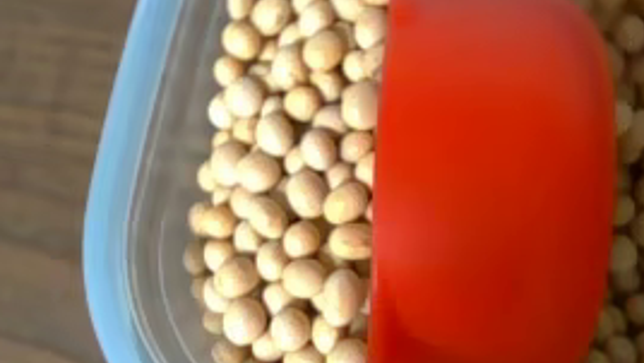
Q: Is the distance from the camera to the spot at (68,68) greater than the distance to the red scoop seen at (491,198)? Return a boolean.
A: true
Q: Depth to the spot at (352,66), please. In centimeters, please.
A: It's roughly 13.6 cm from the lens.
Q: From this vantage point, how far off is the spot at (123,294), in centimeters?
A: That's 12.8 cm.
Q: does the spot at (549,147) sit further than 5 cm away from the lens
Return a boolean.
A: true
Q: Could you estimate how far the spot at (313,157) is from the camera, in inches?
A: It's 5.3 in away.
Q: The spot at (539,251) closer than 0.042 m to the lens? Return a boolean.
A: false
